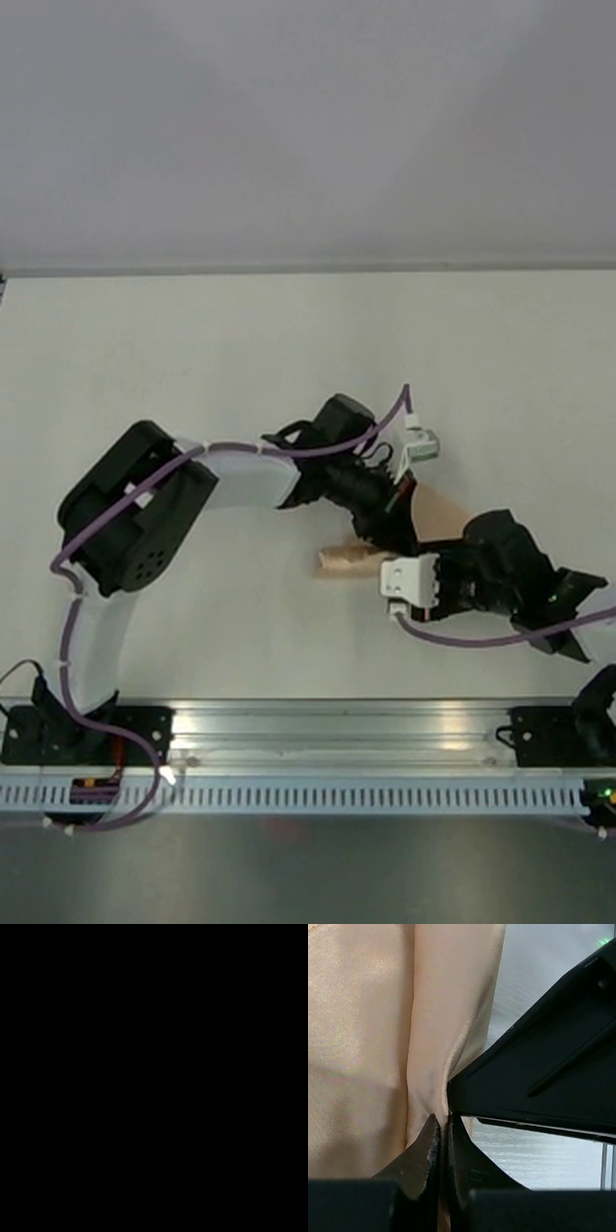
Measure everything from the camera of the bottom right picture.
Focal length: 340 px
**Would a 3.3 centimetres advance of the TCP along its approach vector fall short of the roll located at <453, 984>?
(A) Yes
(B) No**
(A) Yes

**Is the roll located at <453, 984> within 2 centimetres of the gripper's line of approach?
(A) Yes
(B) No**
(B) No

